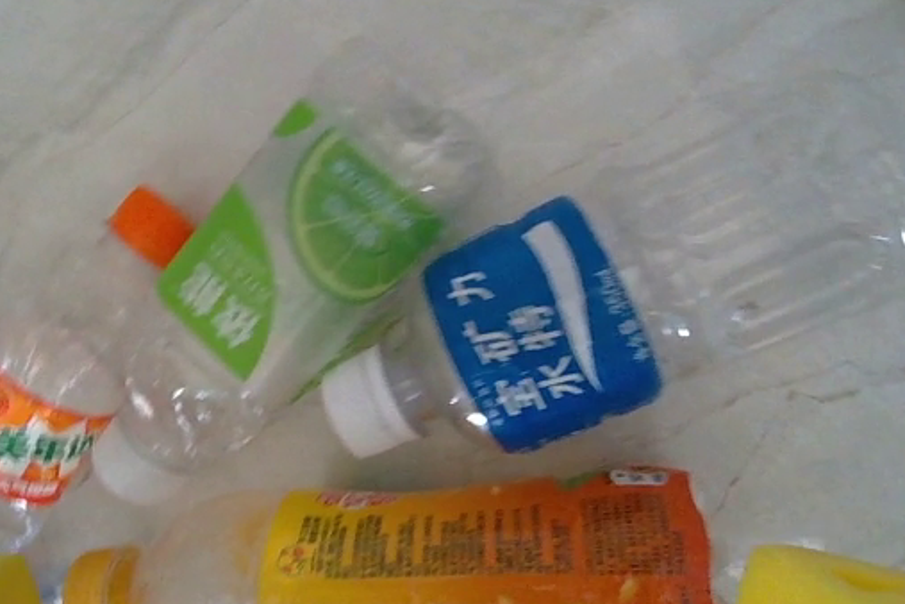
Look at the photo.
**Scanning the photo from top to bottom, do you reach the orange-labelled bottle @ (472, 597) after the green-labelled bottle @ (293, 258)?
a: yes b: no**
a

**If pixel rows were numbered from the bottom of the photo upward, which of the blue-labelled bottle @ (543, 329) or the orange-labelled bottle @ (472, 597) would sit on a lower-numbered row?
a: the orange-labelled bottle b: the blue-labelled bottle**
a

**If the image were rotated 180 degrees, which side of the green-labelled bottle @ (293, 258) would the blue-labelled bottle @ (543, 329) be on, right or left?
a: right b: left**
b

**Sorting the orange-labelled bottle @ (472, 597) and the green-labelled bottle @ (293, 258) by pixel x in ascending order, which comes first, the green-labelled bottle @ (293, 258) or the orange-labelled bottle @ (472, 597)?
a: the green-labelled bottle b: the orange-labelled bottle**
a

